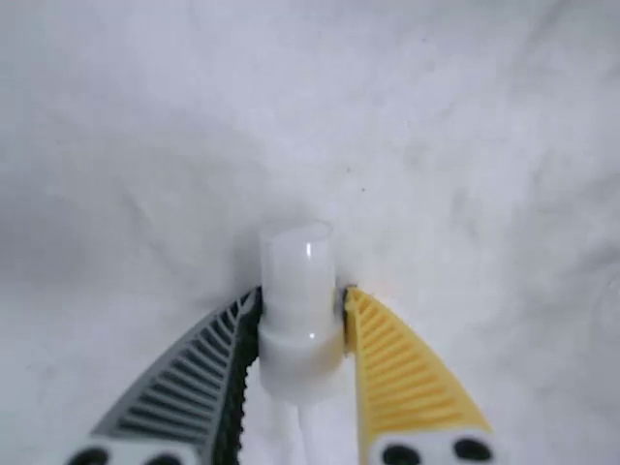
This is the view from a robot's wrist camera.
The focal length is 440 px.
**Question:** How much distance separates the camera from the spot at (135,363) (metres)? Round it. Digits only.
**Answer:** 0.14

**Question:** how far is it the spot at (57,176) to the spot at (289,274)
Measure in metres. Round it. Digits only.
**Answer:** 0.07

**Question:** How far from the spot at (277,204) is the spot at (511,322) (metres)? Round it. Digits only.
**Answer:** 0.08

